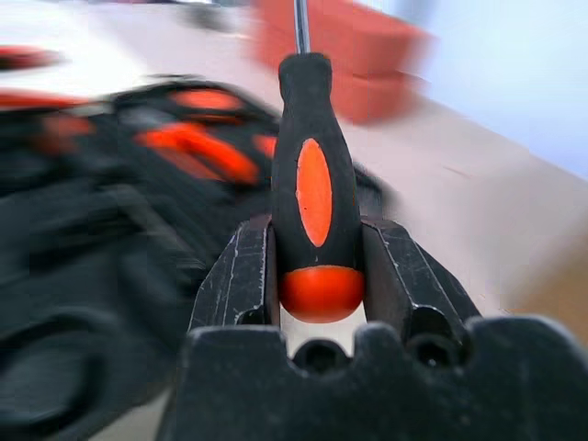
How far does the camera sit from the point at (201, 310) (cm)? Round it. 7cm.
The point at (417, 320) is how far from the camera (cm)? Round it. 6cm.
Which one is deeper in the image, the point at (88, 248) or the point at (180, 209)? The point at (180, 209).
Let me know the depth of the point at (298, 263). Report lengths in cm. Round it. 9cm.
